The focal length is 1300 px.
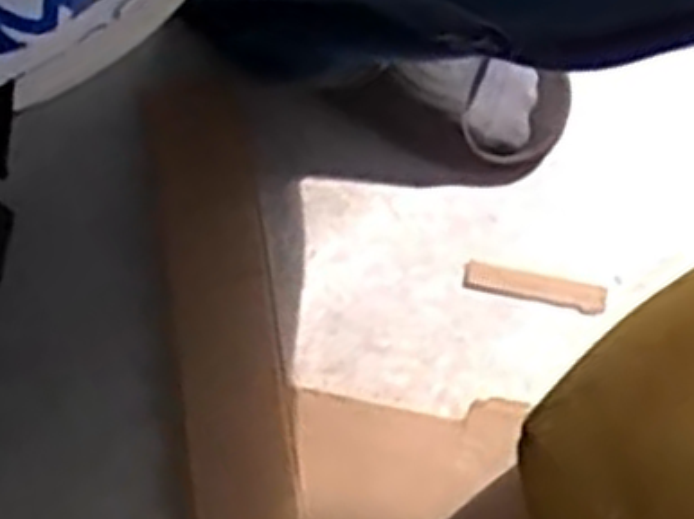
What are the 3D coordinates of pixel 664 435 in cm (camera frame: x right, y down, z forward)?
(12.5, 7.0, 50.5)

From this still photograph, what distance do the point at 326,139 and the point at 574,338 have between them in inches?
7.85

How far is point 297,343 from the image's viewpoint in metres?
0.783

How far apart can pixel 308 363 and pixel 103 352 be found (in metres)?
0.124

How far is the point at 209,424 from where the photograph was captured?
0.777 m

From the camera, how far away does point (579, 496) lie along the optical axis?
0.514 metres

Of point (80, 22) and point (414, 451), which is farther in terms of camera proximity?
point (414, 451)

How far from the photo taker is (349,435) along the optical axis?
76.4 cm

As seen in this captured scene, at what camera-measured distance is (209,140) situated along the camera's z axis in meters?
0.825

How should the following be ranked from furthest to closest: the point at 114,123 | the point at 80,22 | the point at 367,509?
the point at 114,123
the point at 367,509
the point at 80,22

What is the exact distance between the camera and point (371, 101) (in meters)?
0.820

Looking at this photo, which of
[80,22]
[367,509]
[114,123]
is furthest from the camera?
[114,123]

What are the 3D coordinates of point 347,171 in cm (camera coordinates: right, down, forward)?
(0.1, -5.5, 81.3)

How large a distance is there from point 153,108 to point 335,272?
0.162 metres

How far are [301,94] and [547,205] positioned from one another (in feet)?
0.563

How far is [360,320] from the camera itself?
780mm

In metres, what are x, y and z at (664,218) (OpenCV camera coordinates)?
(0.200, -0.026, 0.802)

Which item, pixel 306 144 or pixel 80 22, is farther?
pixel 306 144

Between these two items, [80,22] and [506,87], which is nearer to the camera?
[80,22]

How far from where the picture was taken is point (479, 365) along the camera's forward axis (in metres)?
0.769

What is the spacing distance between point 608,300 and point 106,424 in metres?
0.306

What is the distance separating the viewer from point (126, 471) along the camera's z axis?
0.774m

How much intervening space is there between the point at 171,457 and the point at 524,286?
229 millimetres
